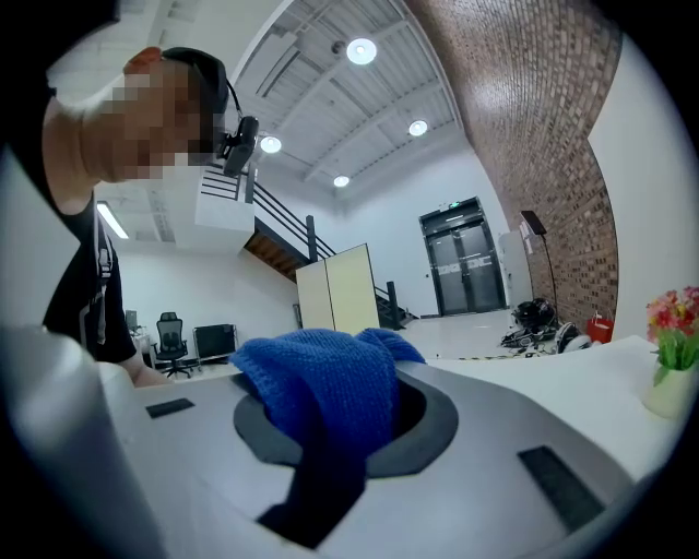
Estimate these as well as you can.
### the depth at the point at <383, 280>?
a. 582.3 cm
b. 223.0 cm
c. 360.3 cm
a.

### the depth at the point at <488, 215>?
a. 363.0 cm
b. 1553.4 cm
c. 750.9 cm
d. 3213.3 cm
a.

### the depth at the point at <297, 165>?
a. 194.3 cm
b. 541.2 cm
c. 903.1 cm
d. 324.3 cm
b.

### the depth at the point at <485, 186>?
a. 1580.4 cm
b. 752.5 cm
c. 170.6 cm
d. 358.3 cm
d.

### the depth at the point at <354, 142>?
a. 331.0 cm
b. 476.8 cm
b.

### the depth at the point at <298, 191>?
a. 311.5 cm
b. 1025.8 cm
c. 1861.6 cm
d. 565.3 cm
d.

